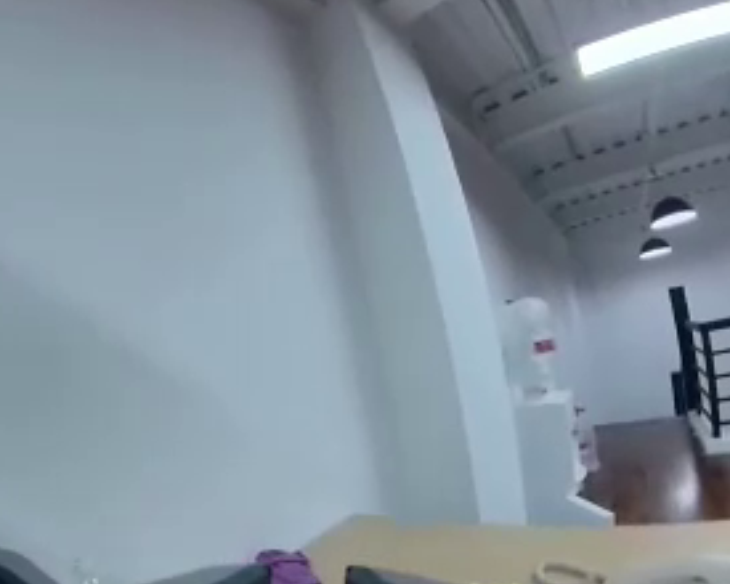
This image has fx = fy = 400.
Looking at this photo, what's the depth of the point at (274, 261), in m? roughly 1.074 m
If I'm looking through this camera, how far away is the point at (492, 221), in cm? roughly 321.8 cm
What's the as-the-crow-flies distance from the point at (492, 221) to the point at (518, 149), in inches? roughly 60.6 in
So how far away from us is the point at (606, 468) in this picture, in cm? roughly 284.7 cm
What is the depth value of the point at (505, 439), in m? roughly 1.465 m
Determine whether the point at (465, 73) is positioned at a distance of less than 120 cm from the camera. no
